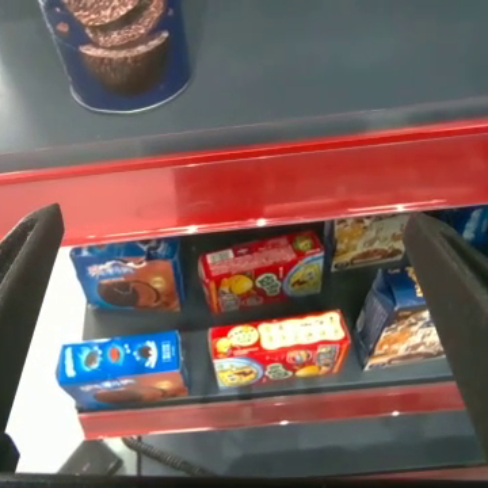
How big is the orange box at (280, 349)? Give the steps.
Real size ≈ 15.2 cm
Edge pixels: (212, 359), (351, 339)
Apparent size = √((351 − 212)² + (359 − 339)²) = 140 px
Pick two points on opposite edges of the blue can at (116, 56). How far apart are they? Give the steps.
Real size ≈ 6.2 cm
Edge pixels: (60, 56), (187, 56)
Apparent size = 187 − 60 = 127 px
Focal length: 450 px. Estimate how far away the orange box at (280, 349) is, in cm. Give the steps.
Depth = focal length × real size / apparent size = 450 × 15.2 / 140 = 48.9 cm
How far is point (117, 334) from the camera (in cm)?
60.0
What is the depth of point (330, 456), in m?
0.786
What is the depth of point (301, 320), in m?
0.496
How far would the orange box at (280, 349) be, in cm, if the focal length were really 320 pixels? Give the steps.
Depth = focal length × real size / apparent size = 320 × 15.2 / 140 = 34.7 cm
